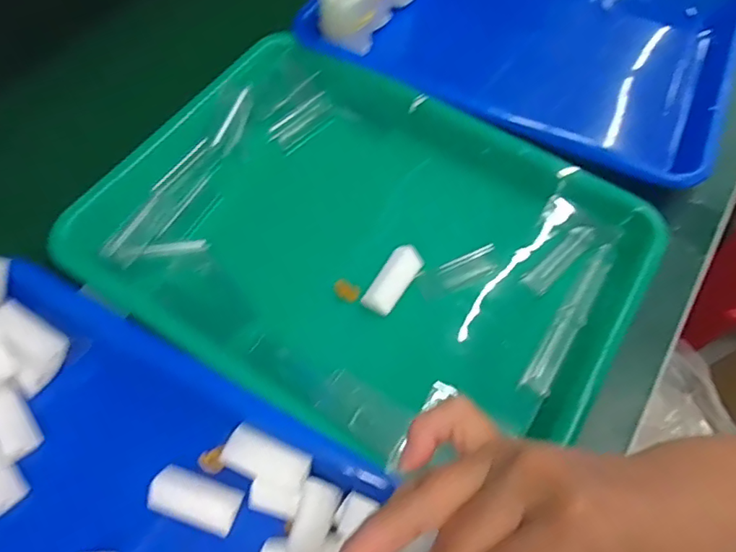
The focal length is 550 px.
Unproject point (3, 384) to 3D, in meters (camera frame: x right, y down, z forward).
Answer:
(-0.207, 0.062, 0.309)

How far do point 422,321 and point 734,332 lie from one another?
0.979 metres

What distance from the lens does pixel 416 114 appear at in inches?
16.07

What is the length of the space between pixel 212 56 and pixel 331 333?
507 millimetres

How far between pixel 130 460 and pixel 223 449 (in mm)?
54

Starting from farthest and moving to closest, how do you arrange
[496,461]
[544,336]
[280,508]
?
1. [544,336]
2. [280,508]
3. [496,461]

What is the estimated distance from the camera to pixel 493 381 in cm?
33.1

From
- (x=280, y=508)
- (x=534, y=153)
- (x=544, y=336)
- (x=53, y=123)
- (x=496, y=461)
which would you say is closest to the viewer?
(x=496, y=461)

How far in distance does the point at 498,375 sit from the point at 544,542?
17.7 centimetres

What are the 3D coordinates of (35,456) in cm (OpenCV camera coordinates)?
(-18.5, 10.0, 30.2)

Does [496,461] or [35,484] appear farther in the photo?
[35,484]

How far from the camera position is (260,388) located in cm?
30.4

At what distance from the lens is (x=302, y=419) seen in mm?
295

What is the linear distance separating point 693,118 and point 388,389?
328mm

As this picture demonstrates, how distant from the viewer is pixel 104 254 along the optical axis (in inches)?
13.56

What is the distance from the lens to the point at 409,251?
357 mm

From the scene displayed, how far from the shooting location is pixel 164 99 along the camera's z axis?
0.690 metres

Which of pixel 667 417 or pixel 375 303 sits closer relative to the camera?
pixel 375 303

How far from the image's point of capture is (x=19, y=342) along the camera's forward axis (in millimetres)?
307

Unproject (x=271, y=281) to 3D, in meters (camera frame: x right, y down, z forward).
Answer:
(-0.065, 0.004, 0.368)

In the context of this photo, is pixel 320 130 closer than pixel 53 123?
Yes

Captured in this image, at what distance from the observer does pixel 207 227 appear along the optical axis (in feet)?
1.230

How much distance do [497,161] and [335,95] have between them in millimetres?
133
